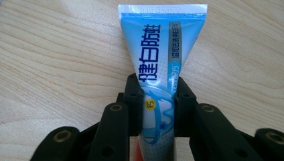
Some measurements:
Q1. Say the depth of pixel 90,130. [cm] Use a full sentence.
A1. The depth of pixel 90,130 is 6.9 cm.

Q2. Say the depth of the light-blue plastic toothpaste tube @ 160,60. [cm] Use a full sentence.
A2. The depth of the light-blue plastic toothpaste tube @ 160,60 is 8.2 cm.

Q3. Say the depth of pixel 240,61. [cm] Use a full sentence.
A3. The depth of pixel 240,61 is 12.9 cm.

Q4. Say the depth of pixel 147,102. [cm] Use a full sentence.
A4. The depth of pixel 147,102 is 8.1 cm.

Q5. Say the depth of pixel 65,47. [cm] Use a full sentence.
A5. The depth of pixel 65,47 is 11.5 cm.

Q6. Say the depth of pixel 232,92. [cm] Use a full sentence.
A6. The depth of pixel 232,92 is 12.6 cm.

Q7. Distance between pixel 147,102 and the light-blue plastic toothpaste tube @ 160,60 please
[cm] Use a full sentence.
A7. The distance separating pixel 147,102 and the light-blue plastic toothpaste tube @ 160,60 is roughly 2.4 cm.

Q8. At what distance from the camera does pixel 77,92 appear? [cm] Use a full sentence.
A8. Measured from the camera, pixel 77,92 is 11.4 cm away.

